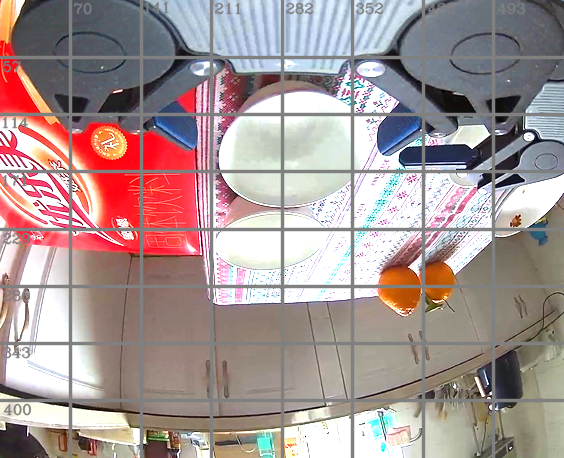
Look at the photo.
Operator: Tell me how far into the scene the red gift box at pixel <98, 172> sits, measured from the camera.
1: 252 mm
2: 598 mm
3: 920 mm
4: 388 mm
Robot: 1
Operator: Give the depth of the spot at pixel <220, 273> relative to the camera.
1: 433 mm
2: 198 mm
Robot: 1
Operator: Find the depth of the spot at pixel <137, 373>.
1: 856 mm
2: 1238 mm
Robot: 1
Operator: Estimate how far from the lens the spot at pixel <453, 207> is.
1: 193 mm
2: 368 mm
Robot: 2
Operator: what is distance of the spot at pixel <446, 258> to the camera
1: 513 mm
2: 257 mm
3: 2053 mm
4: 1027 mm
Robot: 1
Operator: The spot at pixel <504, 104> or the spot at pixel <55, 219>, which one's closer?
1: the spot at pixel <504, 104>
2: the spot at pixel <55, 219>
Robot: 1
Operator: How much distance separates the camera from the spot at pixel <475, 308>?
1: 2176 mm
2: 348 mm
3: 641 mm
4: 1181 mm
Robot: 4
